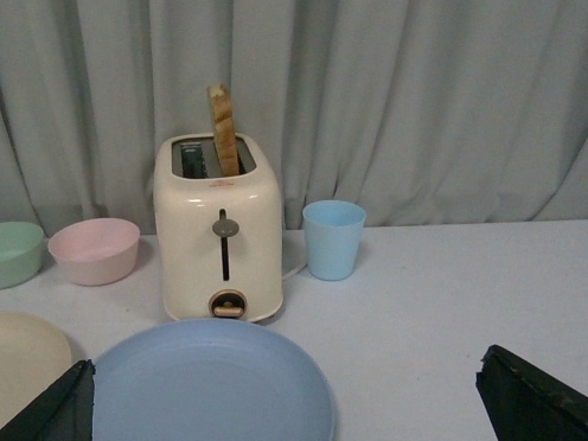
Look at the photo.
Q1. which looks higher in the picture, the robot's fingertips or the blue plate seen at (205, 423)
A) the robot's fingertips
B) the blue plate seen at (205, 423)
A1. A

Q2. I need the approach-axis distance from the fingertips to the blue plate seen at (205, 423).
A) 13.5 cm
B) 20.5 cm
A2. B

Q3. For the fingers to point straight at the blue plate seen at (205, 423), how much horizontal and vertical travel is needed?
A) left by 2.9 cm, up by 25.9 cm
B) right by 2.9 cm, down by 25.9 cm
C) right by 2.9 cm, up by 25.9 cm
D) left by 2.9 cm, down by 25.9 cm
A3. D

